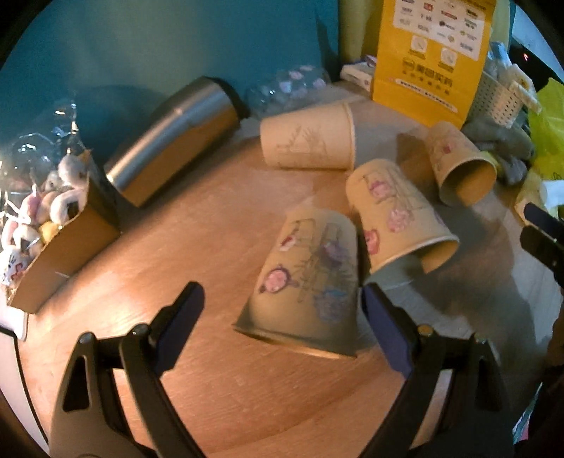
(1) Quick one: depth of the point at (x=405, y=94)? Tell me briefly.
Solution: The depth of the point at (x=405, y=94) is 23.1 cm.
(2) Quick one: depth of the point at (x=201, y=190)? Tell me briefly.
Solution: The depth of the point at (x=201, y=190) is 21.7 cm.
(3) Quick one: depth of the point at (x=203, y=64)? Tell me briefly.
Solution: The depth of the point at (x=203, y=64) is 20.6 cm.
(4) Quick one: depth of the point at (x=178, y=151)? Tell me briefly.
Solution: The depth of the point at (x=178, y=151) is 19.6 cm.
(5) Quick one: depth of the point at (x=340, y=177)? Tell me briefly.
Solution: The depth of the point at (x=340, y=177) is 21.0 cm.
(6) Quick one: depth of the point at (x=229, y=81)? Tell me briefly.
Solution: The depth of the point at (x=229, y=81) is 24.4 cm.
